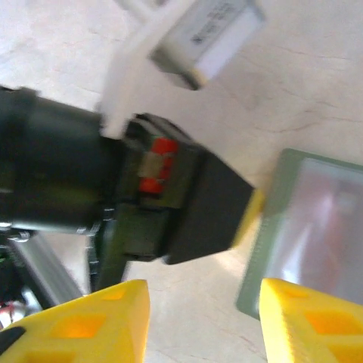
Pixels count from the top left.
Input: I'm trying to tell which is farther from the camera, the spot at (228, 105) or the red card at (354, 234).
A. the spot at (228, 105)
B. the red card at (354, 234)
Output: A. the spot at (228, 105)
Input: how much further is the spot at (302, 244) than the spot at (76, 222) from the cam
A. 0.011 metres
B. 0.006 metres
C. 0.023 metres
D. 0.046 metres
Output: D. 0.046 metres
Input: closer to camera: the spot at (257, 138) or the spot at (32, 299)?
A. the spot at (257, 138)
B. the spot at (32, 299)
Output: A. the spot at (257, 138)
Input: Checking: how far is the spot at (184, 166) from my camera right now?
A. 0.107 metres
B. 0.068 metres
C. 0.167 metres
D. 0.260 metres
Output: A. 0.107 metres
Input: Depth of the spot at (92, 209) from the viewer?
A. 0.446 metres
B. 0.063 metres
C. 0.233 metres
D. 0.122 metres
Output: D. 0.122 metres
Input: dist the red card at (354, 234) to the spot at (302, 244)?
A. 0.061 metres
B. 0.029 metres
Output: B. 0.029 metres
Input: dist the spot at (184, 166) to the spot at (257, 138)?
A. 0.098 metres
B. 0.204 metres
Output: A. 0.098 metres
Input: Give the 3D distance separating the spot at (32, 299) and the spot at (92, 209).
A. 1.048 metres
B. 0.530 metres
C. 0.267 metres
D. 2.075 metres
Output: C. 0.267 metres
